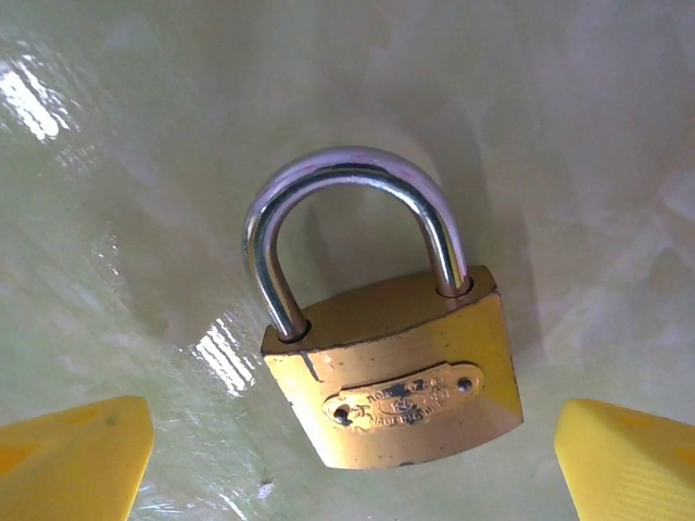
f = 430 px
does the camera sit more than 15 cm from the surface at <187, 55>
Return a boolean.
false

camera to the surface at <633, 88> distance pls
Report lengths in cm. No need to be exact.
7 cm.

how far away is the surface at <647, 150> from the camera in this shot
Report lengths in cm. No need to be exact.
I'd estimate 8 cm.

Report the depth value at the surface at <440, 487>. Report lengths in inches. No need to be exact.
The camera is 5 in from the surface at <440, 487>.

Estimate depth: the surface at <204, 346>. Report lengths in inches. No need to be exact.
Looks like 4 in.

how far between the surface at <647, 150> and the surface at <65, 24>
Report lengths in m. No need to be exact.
approx 0.10 m

